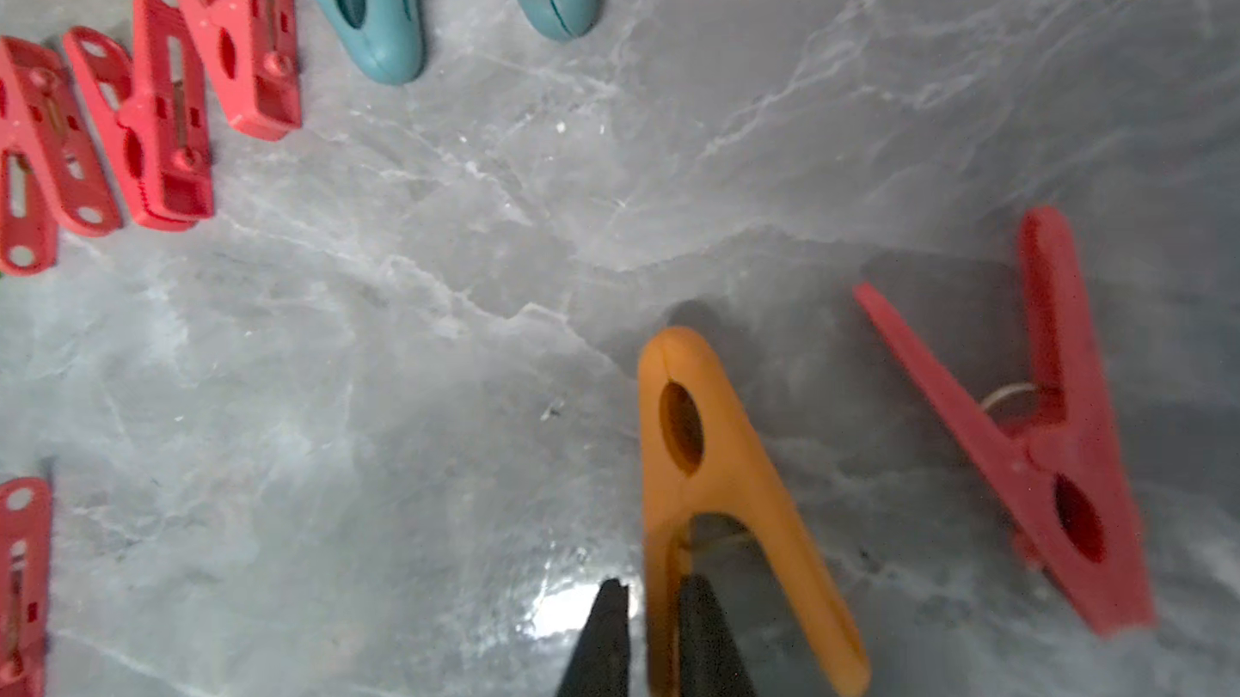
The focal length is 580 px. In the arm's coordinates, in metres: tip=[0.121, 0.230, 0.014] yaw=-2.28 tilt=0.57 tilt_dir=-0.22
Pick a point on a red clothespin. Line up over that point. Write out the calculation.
Red clothespin: pixel (1050, 461)
Where the gripper would land: (655, 577)
Offset right in the image ≈ 0.059 m
Offset up in the image ≈ 0.027 m
Image right, in the arm's axes = (cos(yaw), sin(yaw)) = (cos(-2.28), sin(-2.28)) = (-0.651, -0.759)
Image up, in the arm's axes = (-sin(yaw), cos(yaw)) = (0.759, -0.651)
Move = offset right × image right + offset up × image up = 0.059 × (-0.651, -0.759) + 0.027 × (0.759, -0.651) = (-0.018, -0.062) m
Target = tip + move = (0.121, 0.230) + (-0.018, -0.062) = (0.103, 0.168) m
Distance to move = √((-0.018)² + (-0.062)²) = 0.065 m
Already lined up (within 0.02 m)? 0.065 ≥ 0.02, so no
